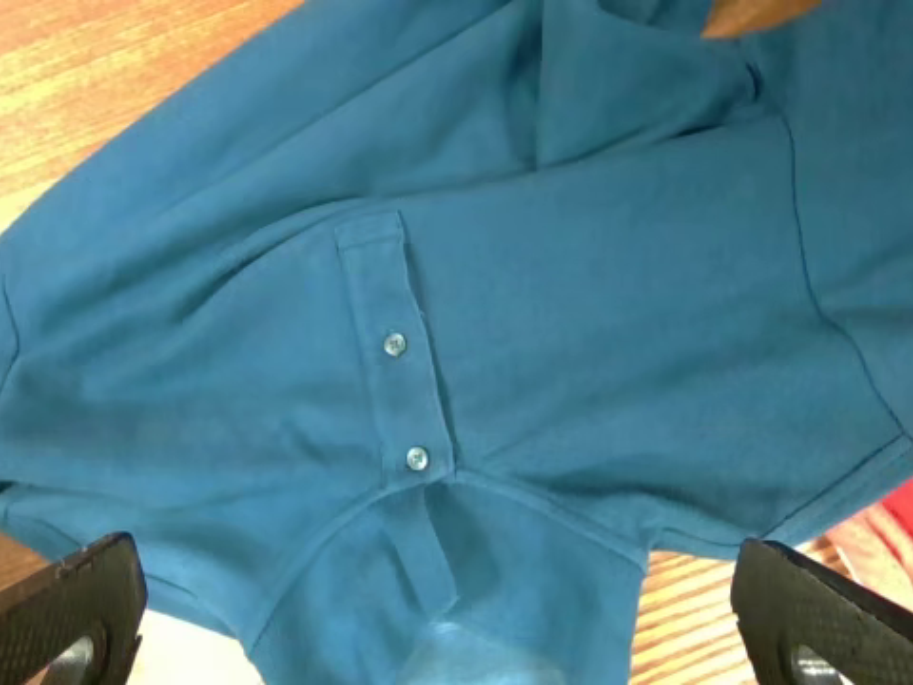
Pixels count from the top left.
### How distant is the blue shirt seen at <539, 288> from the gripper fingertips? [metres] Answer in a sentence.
The distance from the fingertips to the blue shirt seen at <539, 288> is 0.244 metres.

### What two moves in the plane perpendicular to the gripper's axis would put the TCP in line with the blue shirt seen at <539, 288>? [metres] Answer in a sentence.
Aligning the claw with the blue shirt seen at <539, 288> in the tool frame takes 0.045 metres right and 0.039 metres down.

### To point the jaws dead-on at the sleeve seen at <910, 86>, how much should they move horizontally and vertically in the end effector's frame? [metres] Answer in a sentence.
To center the sleeve seen at <910, 86> on the tool axis, the gripper moves 0.229 metres right and 0.060 metres up.

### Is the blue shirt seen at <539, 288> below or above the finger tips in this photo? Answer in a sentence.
The blue shirt seen at <539, 288> appears above the finger tips in the photo.

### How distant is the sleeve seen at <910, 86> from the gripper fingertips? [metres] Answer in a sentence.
The distance from the fingertips to the sleeve seen at <910, 86> is 0.353 metres.

